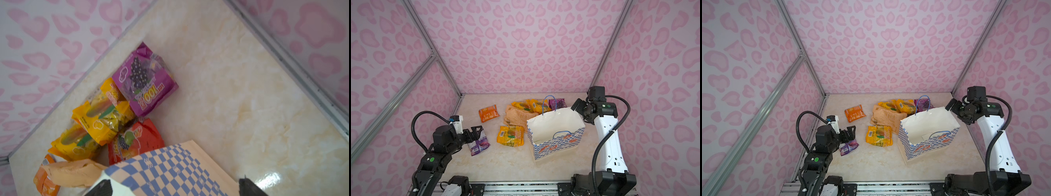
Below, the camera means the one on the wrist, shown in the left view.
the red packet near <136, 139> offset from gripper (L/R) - Left: 10.1 cm
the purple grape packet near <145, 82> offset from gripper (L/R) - Left: 7.1 cm
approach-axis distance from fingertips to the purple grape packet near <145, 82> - 27.4 cm
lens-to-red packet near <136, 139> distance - 35.9 cm
